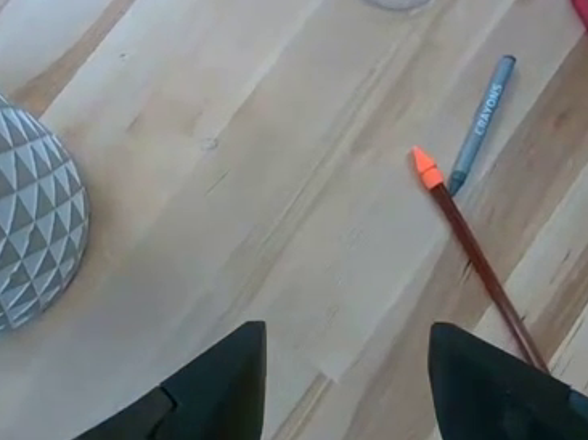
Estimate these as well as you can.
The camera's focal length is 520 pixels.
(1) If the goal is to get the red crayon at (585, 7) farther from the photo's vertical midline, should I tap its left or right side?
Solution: Left.
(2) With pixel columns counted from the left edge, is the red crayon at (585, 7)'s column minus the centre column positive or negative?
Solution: Positive.
